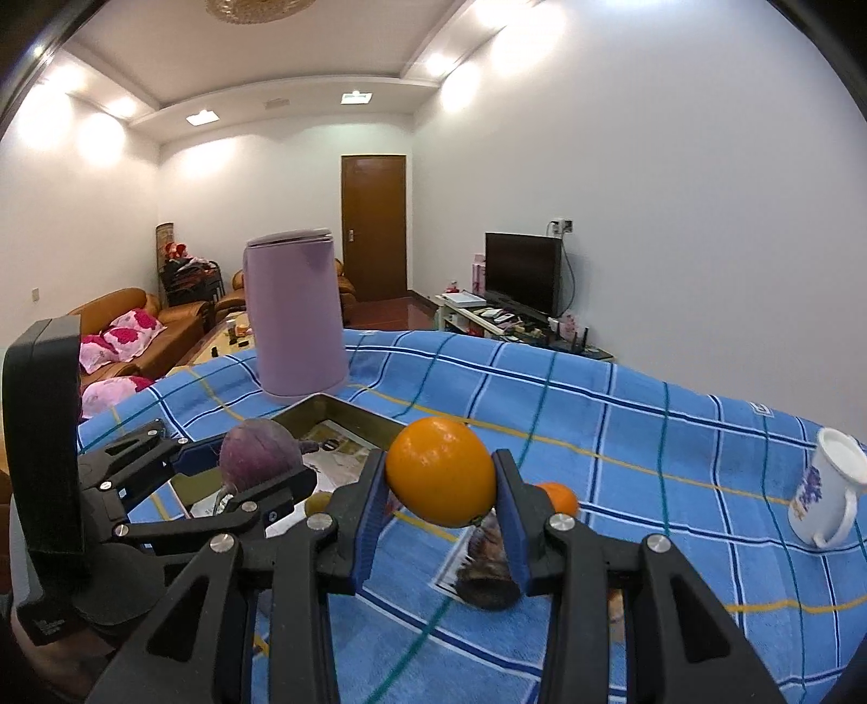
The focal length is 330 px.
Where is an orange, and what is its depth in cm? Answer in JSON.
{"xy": [440, 470], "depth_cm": 9.9}
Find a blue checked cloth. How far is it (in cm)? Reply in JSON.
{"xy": [609, 431], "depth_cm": 34.1}
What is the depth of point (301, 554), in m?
0.064
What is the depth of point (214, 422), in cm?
36.5
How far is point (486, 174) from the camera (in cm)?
233.6
